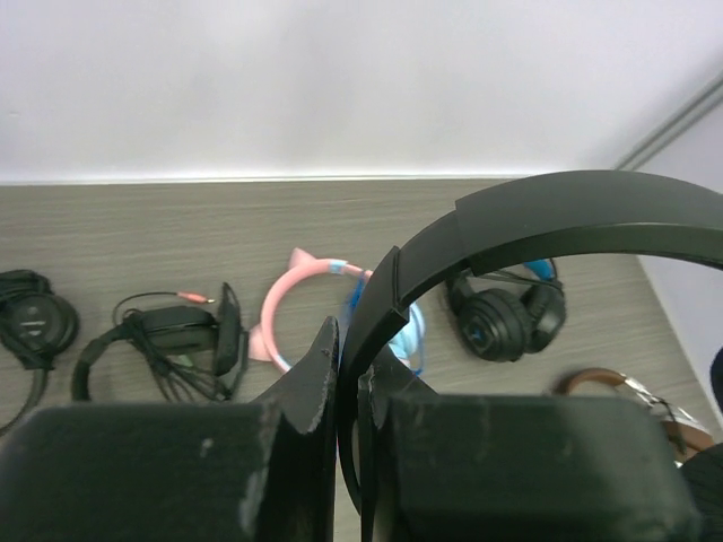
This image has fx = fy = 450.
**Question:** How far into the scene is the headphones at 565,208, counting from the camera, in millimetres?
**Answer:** 79

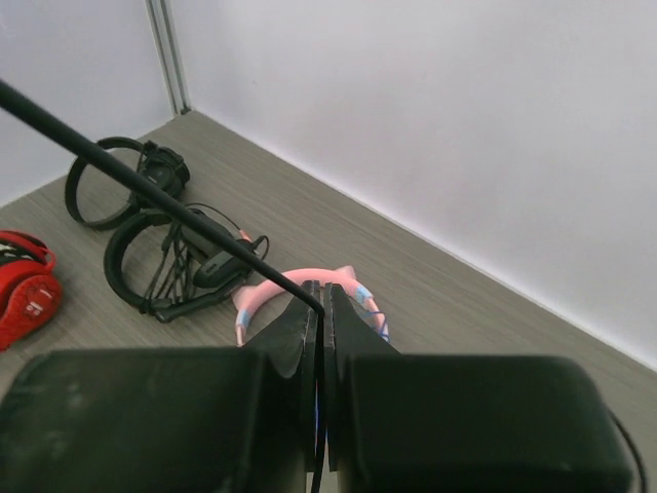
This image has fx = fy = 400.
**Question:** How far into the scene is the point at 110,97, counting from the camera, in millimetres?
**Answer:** 718

